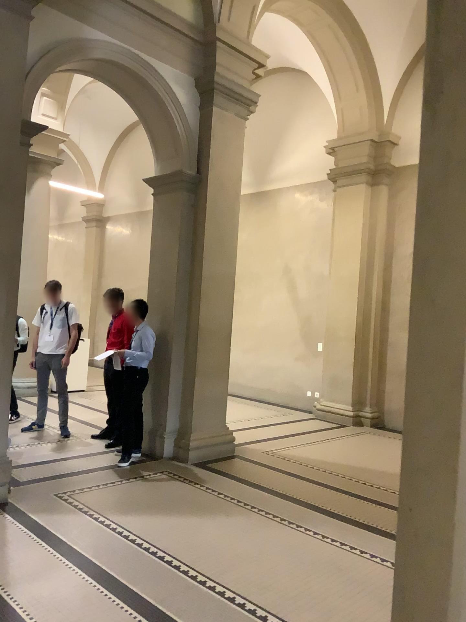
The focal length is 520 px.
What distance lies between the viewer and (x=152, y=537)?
3629 millimetres

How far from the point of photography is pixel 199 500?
4422mm

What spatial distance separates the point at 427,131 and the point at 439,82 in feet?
0.37

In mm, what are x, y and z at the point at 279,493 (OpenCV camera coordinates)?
(428, 1718, 4727)

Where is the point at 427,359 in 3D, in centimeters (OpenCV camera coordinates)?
(45, 13, 120)

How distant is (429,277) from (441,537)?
1.88 ft

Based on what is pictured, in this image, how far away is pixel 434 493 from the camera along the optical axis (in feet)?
3.80

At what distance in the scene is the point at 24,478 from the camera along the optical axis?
180 inches

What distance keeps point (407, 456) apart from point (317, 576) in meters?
2.41

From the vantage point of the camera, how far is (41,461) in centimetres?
499

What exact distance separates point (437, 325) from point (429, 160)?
1.28 ft

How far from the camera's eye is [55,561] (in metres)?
3.21

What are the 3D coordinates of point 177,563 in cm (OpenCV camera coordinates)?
(-35, 163, 327)

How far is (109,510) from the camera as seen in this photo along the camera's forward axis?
4.03 meters

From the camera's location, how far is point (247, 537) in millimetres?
3760

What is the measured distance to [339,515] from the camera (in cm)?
425
